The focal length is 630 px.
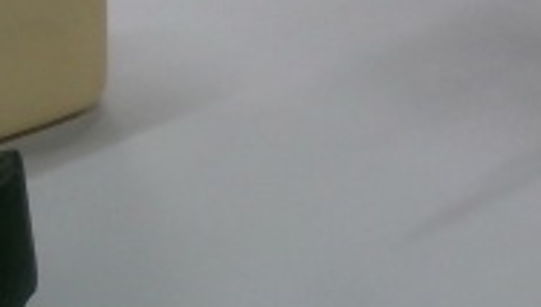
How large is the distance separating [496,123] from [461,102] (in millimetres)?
22

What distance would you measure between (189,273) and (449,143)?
0.15 metres

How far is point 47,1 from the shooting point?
24.1 cm

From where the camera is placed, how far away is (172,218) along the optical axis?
244 millimetres

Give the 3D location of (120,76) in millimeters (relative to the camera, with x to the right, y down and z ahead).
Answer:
(-77, -40, 321)

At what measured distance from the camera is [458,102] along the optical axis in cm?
33.9

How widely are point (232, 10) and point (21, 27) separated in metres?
0.18

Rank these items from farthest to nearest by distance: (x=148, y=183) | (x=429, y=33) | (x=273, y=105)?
(x=429, y=33), (x=273, y=105), (x=148, y=183)

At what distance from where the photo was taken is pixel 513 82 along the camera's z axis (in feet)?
1.19

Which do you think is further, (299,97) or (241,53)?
(241,53)

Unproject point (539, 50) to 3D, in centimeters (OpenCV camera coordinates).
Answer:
(17.4, -6.7, 40.3)

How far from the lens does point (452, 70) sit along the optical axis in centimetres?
36.6

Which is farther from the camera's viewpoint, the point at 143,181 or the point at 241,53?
the point at 241,53

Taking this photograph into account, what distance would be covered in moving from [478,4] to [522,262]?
262mm

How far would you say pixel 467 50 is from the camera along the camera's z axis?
1.283 feet

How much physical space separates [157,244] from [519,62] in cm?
26.3

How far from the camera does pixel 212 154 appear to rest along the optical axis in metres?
0.28

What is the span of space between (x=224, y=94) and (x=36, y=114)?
3.70 inches

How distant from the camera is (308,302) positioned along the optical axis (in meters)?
0.22

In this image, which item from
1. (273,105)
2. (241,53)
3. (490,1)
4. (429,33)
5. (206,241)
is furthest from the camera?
(490,1)

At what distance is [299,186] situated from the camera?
0.880ft

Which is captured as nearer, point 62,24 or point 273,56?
point 62,24

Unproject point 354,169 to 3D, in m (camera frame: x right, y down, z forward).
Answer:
(0.038, 0.007, 0.282)
